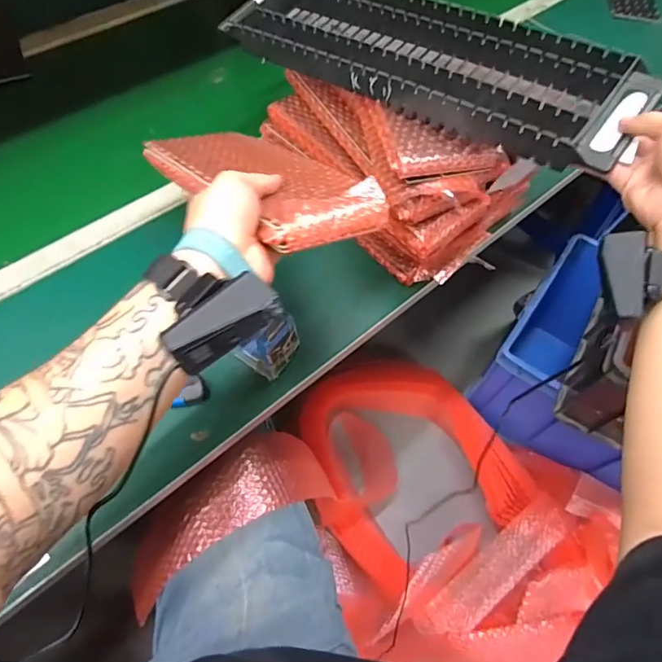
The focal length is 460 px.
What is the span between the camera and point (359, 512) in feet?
3.342

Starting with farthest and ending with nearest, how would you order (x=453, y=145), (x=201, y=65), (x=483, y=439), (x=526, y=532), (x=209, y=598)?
(x=483, y=439) > (x=526, y=532) > (x=201, y=65) > (x=209, y=598) > (x=453, y=145)

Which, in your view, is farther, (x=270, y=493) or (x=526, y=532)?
(x=526, y=532)

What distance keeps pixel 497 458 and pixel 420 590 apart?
1.108 ft

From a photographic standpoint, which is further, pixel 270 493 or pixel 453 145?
pixel 270 493

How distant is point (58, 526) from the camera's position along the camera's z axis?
27.7cm

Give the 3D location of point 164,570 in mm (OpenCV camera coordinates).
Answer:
(-200, 289, 555)

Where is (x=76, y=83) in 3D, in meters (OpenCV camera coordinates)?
(-0.586, -0.571, 1.093)

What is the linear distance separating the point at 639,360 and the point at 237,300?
0.996 feet

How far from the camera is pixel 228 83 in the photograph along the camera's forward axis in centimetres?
77.3

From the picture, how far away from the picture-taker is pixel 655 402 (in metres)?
0.326

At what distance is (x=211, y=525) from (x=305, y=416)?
599 mm

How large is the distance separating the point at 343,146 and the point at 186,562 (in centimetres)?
51.2

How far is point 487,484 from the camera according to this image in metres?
1.058

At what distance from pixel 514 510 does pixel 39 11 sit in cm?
145.8

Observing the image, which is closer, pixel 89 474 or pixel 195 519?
pixel 89 474

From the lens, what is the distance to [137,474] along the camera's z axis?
0.447 metres

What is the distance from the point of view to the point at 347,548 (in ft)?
3.296

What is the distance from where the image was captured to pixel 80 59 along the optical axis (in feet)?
3.538

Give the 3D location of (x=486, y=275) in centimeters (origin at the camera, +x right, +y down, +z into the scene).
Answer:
(48.3, -17.0, 141.1)

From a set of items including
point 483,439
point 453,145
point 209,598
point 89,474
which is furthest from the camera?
point 483,439

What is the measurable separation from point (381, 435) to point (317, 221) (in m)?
0.972

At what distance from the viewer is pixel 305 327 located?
20.92 inches
